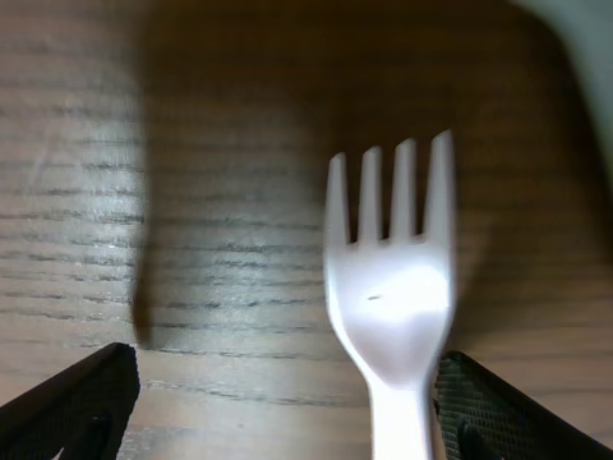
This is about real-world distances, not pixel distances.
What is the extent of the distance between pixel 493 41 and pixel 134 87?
5.9cm

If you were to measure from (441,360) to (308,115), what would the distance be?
0.063 metres

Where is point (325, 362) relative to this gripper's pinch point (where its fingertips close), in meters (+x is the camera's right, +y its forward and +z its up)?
(0.010, 0.008, 0.002)

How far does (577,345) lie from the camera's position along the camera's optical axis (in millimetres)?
100

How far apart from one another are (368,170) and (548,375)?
0.073m

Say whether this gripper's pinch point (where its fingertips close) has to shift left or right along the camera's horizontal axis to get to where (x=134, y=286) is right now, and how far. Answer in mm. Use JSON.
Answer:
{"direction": "left", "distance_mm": 33}

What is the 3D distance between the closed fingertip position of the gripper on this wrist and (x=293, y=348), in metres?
0.008

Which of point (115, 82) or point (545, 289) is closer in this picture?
point (115, 82)

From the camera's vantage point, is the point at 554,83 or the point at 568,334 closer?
the point at 554,83

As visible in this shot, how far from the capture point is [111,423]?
84 mm

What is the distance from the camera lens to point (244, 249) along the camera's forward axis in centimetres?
8.6

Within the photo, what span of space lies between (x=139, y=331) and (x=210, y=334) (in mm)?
17

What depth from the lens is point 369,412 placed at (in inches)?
4.44

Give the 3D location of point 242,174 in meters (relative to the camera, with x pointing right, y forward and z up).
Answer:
(-0.012, 0.077, 0.010)

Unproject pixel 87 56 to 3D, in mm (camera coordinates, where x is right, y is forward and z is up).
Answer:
(-36, 66, 29)

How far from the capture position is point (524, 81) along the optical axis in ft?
0.228

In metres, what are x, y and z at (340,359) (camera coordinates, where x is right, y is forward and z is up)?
(0.008, 0.102, -0.032)

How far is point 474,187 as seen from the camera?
0.260ft

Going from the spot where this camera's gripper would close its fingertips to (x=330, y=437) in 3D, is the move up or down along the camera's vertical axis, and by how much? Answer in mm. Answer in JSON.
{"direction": "down", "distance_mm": 25}

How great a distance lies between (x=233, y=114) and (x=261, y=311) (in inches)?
1.77

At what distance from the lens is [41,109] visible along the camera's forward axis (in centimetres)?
7.1

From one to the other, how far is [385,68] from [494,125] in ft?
0.072

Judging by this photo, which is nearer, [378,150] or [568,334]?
[378,150]

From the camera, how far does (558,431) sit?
0.063 m

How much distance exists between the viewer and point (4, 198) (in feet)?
0.261
